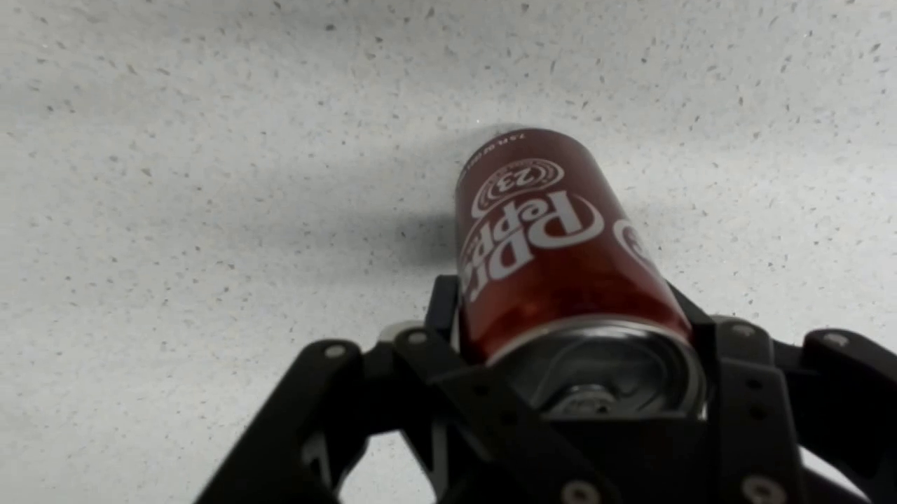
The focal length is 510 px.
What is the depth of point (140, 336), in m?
0.25
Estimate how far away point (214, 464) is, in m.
0.32
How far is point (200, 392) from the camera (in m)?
0.28
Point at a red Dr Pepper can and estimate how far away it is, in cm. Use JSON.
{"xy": [574, 323], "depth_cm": 11.6}
